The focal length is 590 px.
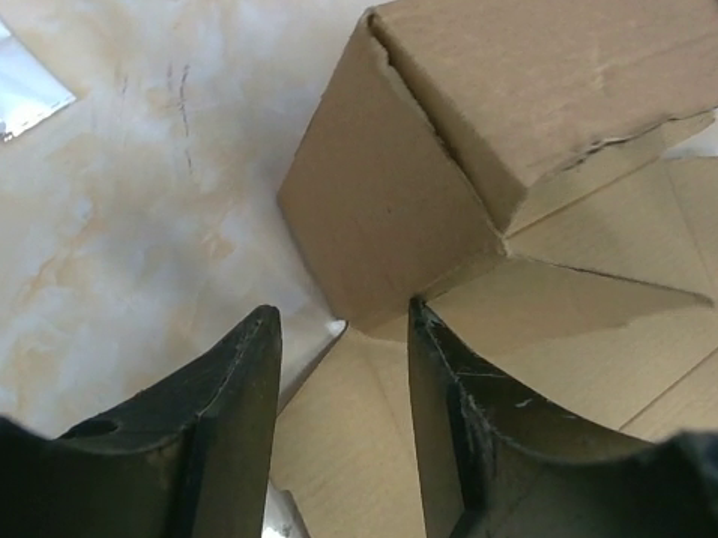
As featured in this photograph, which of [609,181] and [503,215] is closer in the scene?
[503,215]

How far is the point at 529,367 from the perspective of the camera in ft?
0.74

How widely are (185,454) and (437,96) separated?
7.3 centimetres

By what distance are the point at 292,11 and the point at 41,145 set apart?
3.79 inches

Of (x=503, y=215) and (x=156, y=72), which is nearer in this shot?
(x=503, y=215)

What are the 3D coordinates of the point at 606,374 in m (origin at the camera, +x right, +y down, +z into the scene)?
(0.100, 0.043, 0.242)

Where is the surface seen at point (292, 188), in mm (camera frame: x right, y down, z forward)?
(-20, -24, 174)

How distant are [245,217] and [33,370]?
2.94 inches

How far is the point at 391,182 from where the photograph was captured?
0.13 metres

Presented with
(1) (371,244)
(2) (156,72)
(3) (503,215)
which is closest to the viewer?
(3) (503,215)

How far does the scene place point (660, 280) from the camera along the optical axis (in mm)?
262

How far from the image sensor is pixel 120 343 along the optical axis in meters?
0.17

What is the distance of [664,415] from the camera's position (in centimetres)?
25.2

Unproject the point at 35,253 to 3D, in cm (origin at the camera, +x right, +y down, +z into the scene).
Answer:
(-9.0, -0.4, 16.0)

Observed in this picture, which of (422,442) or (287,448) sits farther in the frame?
(287,448)

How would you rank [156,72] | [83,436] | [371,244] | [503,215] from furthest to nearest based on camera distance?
[156,72] > [371,244] > [503,215] > [83,436]

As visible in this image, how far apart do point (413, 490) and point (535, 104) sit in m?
0.14

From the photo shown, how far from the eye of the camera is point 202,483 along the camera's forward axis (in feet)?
0.23

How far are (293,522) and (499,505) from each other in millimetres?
137

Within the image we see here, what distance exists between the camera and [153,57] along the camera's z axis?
18.0 cm

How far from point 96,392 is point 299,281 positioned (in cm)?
6.9

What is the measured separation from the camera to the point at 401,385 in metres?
0.20

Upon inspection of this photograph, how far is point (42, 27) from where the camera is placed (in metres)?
0.17
